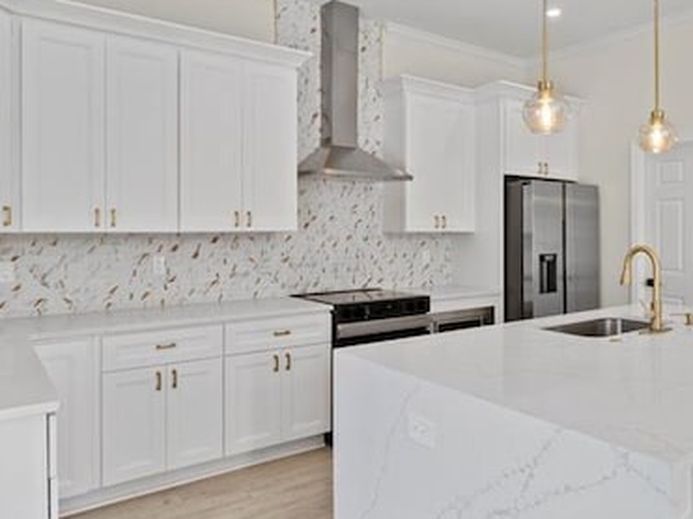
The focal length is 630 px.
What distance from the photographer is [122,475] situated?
3115mm

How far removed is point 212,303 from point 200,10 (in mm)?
1766

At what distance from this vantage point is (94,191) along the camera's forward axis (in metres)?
3.25

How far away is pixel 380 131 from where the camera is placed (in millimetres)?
4711

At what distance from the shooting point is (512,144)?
15.5 ft

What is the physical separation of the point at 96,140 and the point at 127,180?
0.77 feet

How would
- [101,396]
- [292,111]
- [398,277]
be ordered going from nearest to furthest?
1. [101,396]
2. [292,111]
3. [398,277]

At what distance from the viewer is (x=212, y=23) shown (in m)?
3.94

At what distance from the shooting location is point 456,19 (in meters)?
4.55

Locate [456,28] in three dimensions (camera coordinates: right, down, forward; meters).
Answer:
(0.84, -1.75, 4.75)

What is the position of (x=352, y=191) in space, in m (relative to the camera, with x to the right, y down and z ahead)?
(0.05, -0.49, 4.56)

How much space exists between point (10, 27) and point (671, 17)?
409 centimetres

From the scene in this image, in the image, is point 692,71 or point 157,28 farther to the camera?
point 692,71

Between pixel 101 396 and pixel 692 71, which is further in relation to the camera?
pixel 692 71

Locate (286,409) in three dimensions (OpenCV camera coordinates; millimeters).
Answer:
(-330, 852, 3610)

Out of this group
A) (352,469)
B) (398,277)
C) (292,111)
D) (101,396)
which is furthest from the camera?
(398,277)

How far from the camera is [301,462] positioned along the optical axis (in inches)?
142

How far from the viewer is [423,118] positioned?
461cm

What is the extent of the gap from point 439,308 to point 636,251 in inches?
67.9

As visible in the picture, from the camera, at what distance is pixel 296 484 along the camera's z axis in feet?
10.8

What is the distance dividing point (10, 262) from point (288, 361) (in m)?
1.50

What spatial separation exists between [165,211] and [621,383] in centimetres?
249

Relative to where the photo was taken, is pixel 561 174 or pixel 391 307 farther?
pixel 561 174
